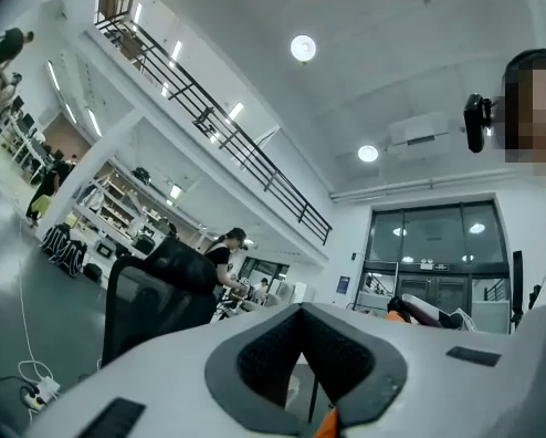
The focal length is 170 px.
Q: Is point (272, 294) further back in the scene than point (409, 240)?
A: yes
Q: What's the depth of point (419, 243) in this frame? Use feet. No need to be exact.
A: 11 ft
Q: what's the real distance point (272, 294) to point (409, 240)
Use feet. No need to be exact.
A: 14 ft
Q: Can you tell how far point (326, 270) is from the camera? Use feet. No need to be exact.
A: 15 ft
